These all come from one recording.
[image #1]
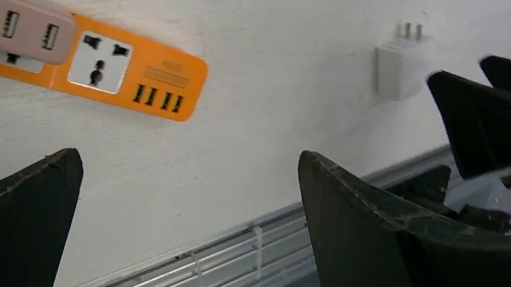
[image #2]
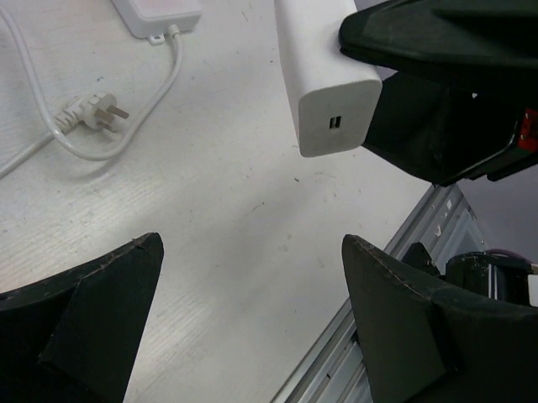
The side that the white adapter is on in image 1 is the right.
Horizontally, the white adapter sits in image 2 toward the left.
